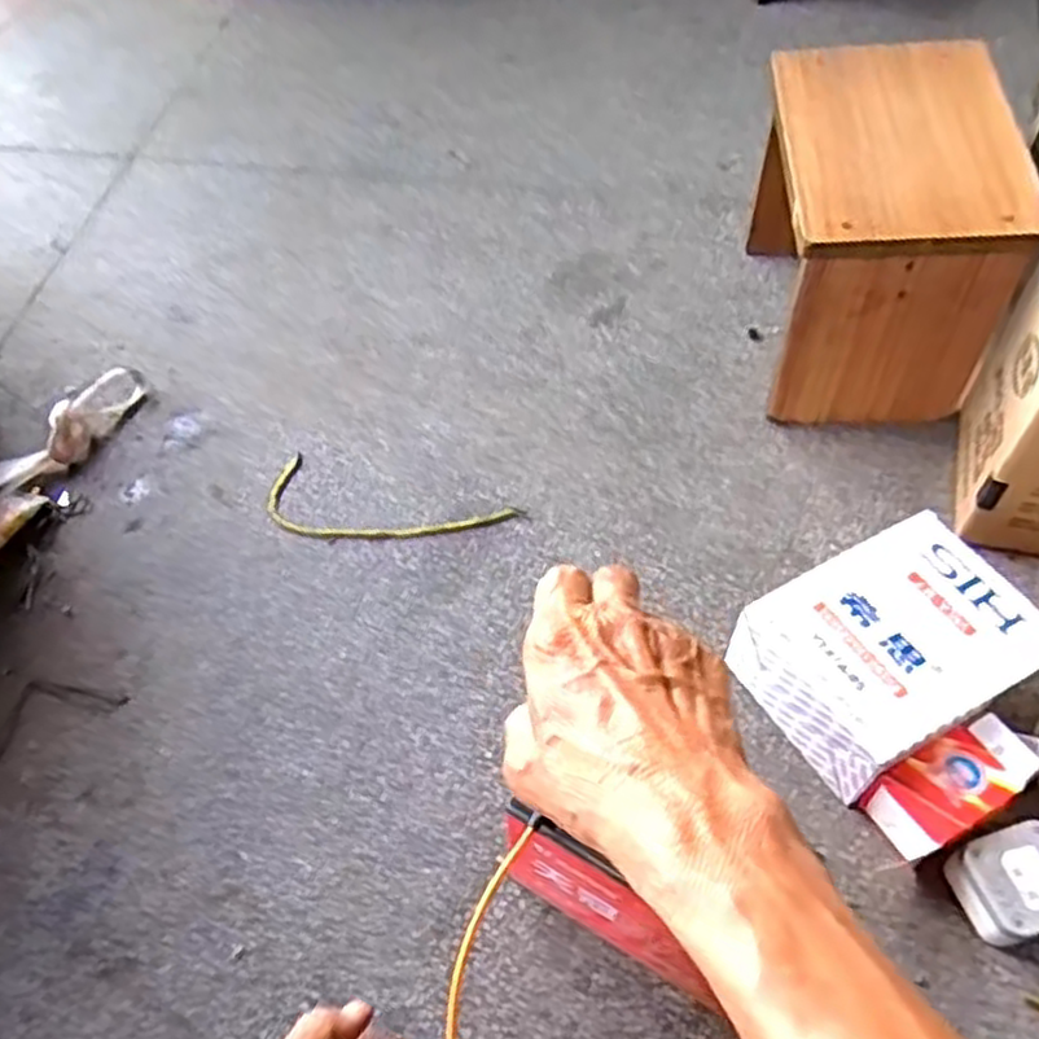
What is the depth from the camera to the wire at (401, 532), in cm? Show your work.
Edge pixels: (286, 461), (517, 517)
Physical size parallel to the image plane ~ 24.2 cm
Apparent size = sqrt((517 - 286)**2 + (517 - 461)**2) = 238 px
Focal length ~ 880 px
Depth = focal length * physical size / apparent size = 880 * 24.2 / 238 = 89.5 cm
